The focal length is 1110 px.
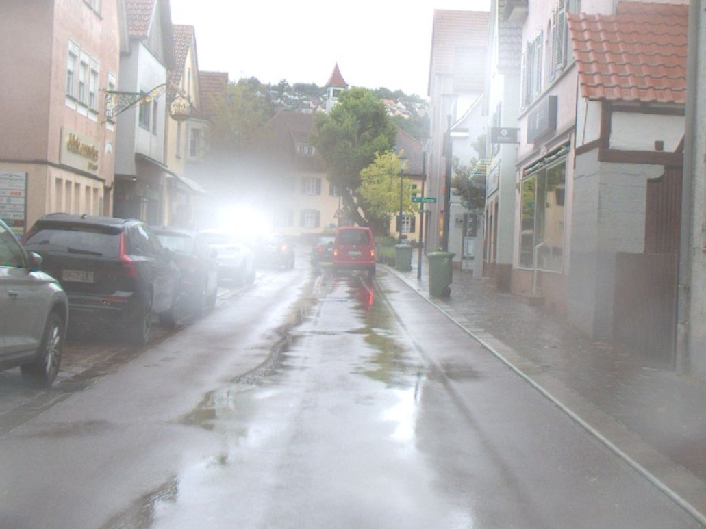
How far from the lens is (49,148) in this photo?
95.0 feet

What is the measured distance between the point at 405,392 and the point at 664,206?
26.1ft

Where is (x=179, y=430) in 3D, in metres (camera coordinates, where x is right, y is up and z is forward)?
(-1.33, -1.22, 8.59)

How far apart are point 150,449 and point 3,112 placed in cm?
2289

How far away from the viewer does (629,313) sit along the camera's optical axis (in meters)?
16.5

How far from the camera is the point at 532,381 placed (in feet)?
38.2

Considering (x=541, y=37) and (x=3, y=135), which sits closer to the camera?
(x=541, y=37)

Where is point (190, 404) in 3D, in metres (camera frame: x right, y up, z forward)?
(-1.45, -1.19, 9.96)

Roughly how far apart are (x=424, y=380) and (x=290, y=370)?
1.78 meters

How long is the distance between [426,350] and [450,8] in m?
63.7

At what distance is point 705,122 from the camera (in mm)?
12116

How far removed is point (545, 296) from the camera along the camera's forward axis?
2377 cm

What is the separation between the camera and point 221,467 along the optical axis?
7.39 m

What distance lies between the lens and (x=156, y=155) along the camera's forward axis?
141 ft

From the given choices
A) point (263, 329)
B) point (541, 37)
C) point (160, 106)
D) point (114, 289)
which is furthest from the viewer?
point (160, 106)

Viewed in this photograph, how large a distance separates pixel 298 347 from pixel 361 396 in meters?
4.79

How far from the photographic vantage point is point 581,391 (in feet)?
35.2

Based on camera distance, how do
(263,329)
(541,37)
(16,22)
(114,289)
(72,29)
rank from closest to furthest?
(114,289) < (263,329) < (541,37) < (16,22) < (72,29)

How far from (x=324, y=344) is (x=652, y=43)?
7.69 metres

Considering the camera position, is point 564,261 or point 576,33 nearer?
point 576,33

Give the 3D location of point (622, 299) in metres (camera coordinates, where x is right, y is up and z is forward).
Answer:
(4.14, -0.51, 16.89)

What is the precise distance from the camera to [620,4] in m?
19.6
